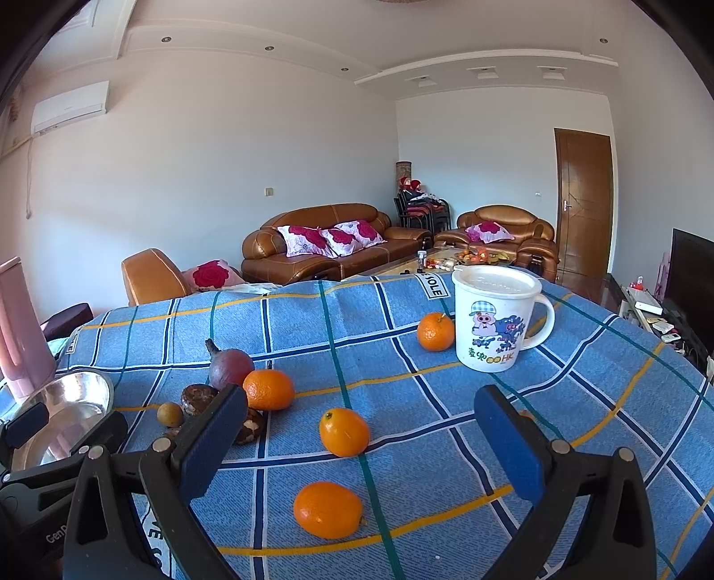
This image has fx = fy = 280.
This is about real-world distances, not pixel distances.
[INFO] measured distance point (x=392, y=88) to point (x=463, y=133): 1.345 metres
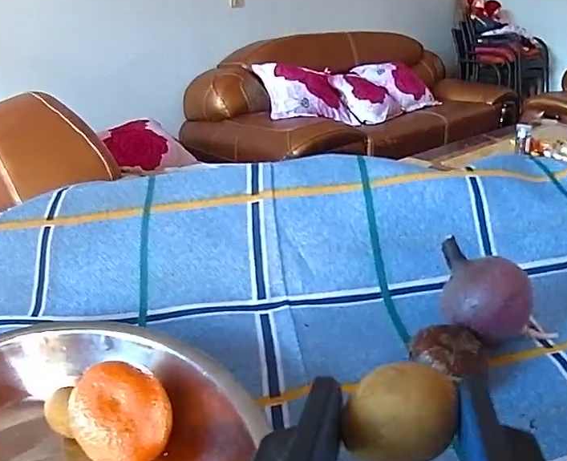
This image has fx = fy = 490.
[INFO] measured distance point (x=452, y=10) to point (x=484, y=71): 0.840 metres
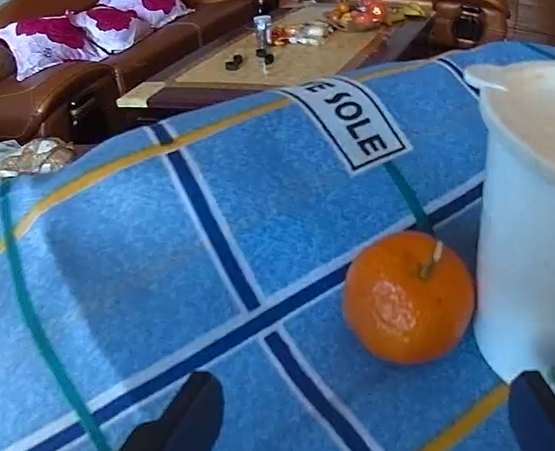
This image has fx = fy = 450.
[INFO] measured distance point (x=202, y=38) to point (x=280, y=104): 2.454 metres
